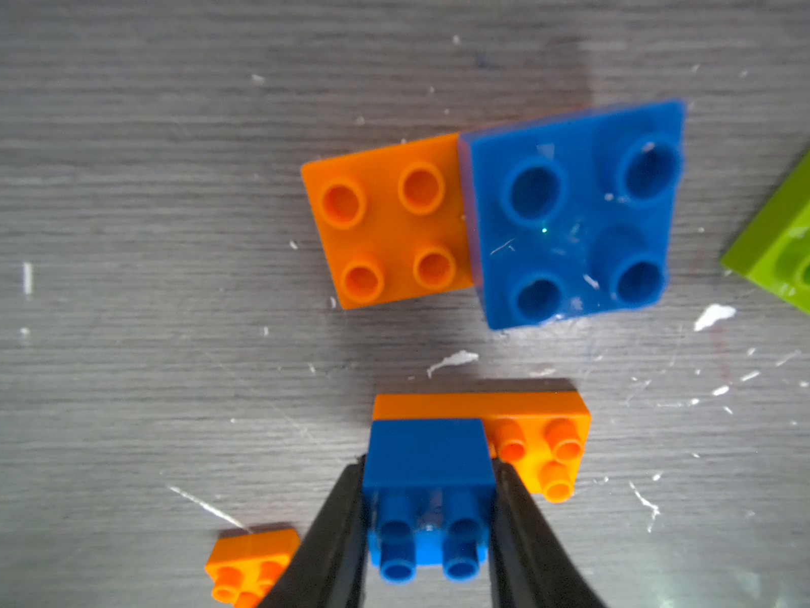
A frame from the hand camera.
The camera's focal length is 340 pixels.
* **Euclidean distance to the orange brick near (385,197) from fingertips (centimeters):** 7
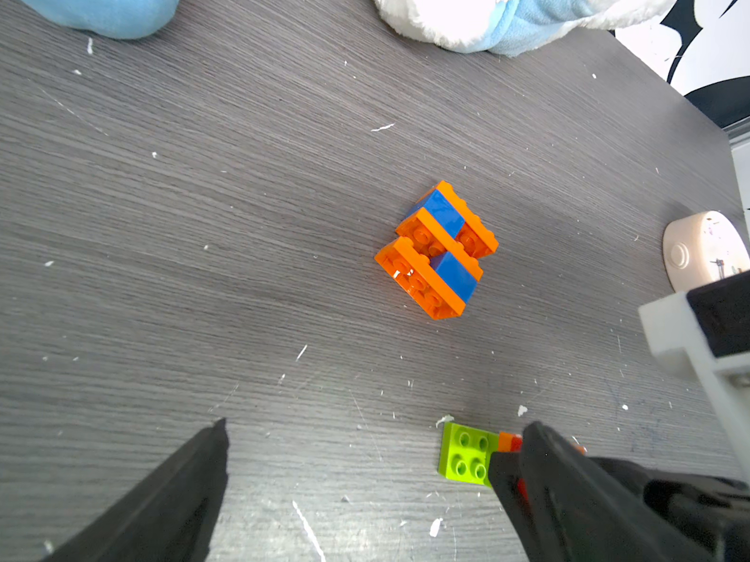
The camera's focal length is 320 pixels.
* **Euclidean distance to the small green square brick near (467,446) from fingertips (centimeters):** 15
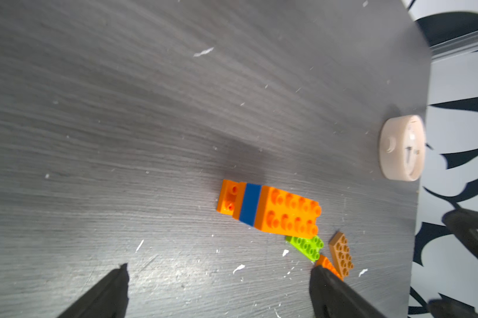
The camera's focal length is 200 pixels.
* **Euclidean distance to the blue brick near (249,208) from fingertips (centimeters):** 7
